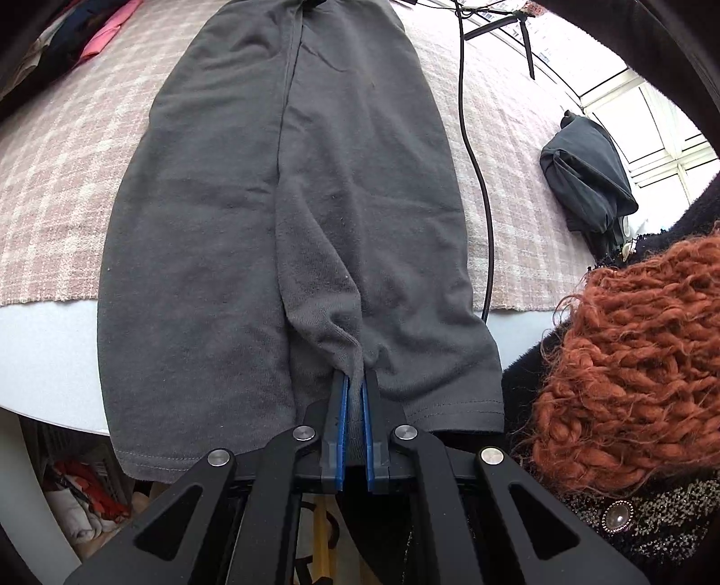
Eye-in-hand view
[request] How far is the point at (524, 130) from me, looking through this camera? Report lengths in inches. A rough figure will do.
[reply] 11 inches from the camera.
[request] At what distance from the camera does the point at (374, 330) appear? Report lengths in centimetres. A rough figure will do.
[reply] Looks like 15 centimetres.
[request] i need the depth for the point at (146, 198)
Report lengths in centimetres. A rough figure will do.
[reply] Depth: 12 centimetres.
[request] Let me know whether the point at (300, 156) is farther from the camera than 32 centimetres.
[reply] no
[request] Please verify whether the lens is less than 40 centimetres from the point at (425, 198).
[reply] yes
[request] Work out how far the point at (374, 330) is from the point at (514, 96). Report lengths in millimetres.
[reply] The distance is about 464 millimetres.
